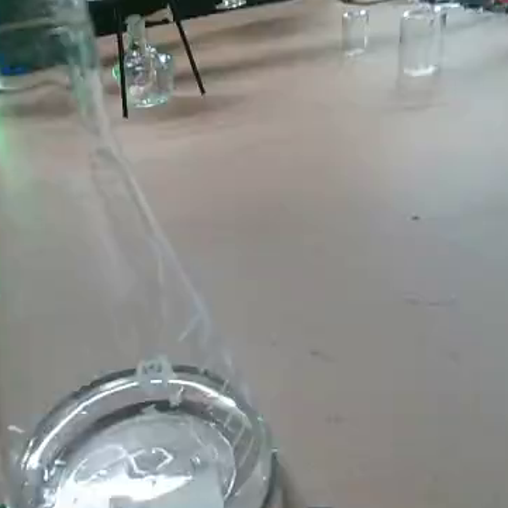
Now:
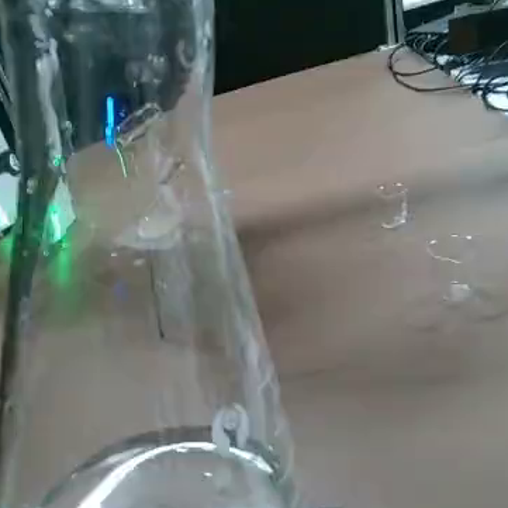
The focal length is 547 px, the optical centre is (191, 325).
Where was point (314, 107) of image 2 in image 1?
[266, 19]
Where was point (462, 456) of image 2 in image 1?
[444, 135]
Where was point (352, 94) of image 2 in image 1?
[302, 11]
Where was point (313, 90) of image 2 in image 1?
[263, 14]
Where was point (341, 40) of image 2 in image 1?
out of view
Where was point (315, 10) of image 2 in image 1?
out of view
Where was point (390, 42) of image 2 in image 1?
out of view
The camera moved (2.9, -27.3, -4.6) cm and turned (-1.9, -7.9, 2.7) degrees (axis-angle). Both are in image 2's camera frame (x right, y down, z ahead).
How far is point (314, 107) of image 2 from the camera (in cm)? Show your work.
Match in image 1: (266, 19)
Lens distortion: small
Corrected for the turn = (266, 19) rotated by (1.9, 7.9, -2.7) degrees = (331, -19)
Disparity in y = -19 - 107 = -126 px
Pixels from centre = -19 - 325 = -344 px
Depth = (focal length * move down - pixels from centre * move ahead) / disparity = (547 * (-27.3) - (-344) * (-4.6)) / (-126) = (-14933.1 - 1582.4) / (-126) = -16515.5 / (-126) = 131.1 cm
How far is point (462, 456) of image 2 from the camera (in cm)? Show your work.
Match in image 1: (444, 135)
Lens distortion: small
Corrected for the turn = (444, 135) rotated by (1.9, 7.9, -2.7) degrees = (536, 84)
Disparity in y = 84 - 456 = -372 px
Pixels from centre = 84 - 325 = -241 px
Depth = (focal length * move down - pixels from centre * move ahead) / disparity = (547 * (-27.3) - (-241) * (-4.6)) / (-372) = (-14933.1 - 1108.6) / (-372) = -16041.7 / (-372) = 43.1 cm
